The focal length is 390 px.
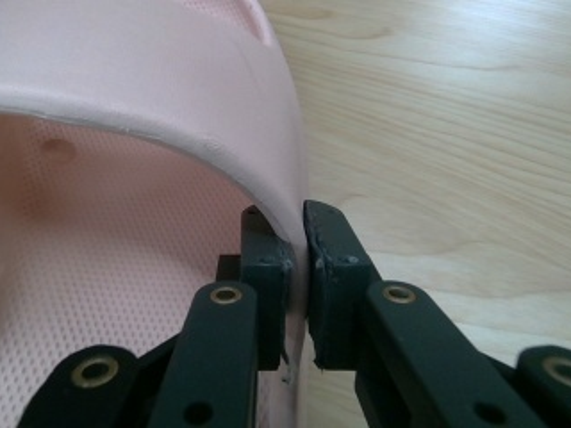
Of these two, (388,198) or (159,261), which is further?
(388,198)

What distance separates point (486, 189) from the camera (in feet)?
0.583

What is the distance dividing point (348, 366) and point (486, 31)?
0.666 ft

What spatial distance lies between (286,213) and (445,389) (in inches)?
1.69

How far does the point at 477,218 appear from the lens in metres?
0.173

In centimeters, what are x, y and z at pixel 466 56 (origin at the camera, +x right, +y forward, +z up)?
(9.2, 20.4, 8.1)

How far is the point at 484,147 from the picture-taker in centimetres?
18.5

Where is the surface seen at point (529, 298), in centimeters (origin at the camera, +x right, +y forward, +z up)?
(9.7, 16.1, -3.4)

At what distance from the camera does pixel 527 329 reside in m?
0.157

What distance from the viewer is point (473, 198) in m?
0.176

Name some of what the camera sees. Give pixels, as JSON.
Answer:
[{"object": "strap", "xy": [273, 168]}]

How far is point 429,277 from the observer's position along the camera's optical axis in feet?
0.539

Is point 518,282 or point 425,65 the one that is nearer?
point 518,282

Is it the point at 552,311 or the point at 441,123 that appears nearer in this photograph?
the point at 552,311

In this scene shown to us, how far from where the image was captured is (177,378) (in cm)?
5.1

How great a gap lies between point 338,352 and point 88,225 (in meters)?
0.094

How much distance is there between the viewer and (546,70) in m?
0.201

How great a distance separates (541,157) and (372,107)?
0.079 meters
